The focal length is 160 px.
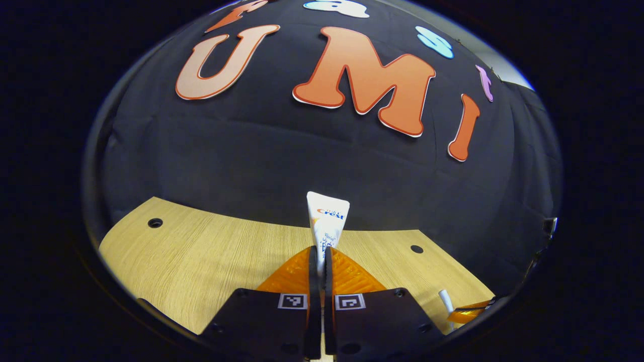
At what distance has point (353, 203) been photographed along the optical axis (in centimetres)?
47.9

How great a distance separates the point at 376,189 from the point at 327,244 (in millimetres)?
364

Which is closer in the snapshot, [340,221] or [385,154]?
[340,221]

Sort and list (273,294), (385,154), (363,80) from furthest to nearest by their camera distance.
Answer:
1. (385,154)
2. (363,80)
3. (273,294)

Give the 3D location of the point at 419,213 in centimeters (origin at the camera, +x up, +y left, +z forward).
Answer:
(-13.4, -38.9, 54.3)

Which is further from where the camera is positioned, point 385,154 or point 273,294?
point 385,154

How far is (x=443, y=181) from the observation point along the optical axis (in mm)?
481

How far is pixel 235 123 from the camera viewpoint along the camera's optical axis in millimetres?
318

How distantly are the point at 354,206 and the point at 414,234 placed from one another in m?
0.360

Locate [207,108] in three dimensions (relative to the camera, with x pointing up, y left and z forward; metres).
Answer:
(0.213, 0.284, 0.283)

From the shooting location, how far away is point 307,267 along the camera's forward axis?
0.103 m

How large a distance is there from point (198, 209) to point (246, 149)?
0.310 meters

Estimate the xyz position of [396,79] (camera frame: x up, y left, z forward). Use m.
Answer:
(0.309, -0.197, 0.300)

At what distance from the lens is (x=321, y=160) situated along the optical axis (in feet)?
1.300

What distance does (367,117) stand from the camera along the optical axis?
35.4cm

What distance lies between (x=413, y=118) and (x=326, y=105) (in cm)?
25.1

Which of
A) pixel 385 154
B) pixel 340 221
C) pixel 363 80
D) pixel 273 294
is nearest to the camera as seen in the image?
pixel 273 294

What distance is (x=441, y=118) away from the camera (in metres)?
0.378

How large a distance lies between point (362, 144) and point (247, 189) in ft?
1.101

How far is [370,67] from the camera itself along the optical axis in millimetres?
281

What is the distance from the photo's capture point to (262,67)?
0.856ft

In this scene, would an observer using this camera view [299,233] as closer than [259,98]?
No

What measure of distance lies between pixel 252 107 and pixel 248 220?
0.377 m
